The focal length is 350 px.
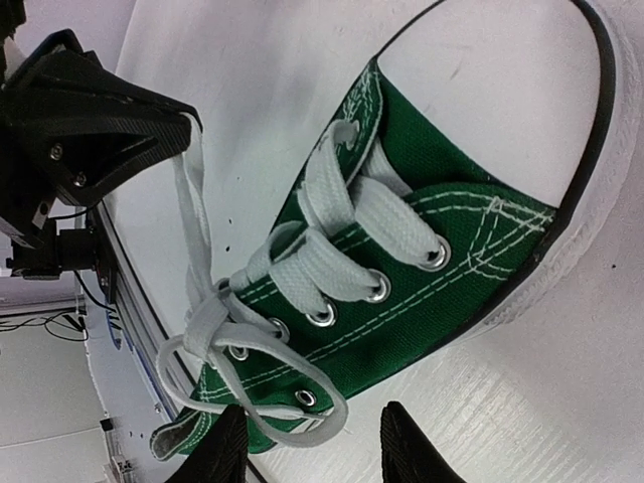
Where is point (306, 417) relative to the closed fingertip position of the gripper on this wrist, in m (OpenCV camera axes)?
(-0.005, 0.015, 0.027)

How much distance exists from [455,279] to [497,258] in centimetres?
1.2

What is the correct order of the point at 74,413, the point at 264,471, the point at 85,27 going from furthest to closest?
the point at 74,413 > the point at 85,27 > the point at 264,471

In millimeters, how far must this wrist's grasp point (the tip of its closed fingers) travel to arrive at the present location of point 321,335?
25

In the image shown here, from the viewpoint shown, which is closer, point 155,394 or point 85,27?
point 155,394

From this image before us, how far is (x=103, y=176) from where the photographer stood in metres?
0.137

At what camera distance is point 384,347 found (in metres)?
0.094

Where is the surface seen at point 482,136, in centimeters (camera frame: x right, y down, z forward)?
(3.6, -2.3, 6.7)

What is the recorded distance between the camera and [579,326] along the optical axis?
85mm

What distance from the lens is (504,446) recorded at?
0.331ft

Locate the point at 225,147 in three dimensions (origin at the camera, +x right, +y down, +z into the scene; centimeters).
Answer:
(-5.9, -6.3, 21.8)

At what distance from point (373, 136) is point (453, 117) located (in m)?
0.024

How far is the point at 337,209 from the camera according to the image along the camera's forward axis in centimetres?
8.6

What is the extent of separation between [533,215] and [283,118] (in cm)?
14.3

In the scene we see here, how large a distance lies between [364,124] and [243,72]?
0.148 meters

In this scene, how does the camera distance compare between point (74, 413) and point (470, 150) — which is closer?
point (470, 150)

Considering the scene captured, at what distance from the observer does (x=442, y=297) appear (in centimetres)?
8.1

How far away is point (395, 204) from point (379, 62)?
0.159ft

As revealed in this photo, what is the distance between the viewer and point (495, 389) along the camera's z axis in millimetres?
105

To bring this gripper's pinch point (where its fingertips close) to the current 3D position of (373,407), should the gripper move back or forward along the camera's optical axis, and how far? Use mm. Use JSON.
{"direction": "forward", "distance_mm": 50}

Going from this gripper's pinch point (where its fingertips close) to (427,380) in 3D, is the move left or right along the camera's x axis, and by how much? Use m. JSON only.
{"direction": "right", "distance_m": 0.042}

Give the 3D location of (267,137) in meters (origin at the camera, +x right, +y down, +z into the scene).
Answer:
(-0.027, -0.059, 0.187)

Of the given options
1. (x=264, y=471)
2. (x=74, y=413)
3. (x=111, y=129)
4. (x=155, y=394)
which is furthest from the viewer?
(x=74, y=413)

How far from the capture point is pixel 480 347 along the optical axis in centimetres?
11.0

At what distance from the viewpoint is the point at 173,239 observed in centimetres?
28.6

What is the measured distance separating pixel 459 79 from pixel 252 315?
0.085 m
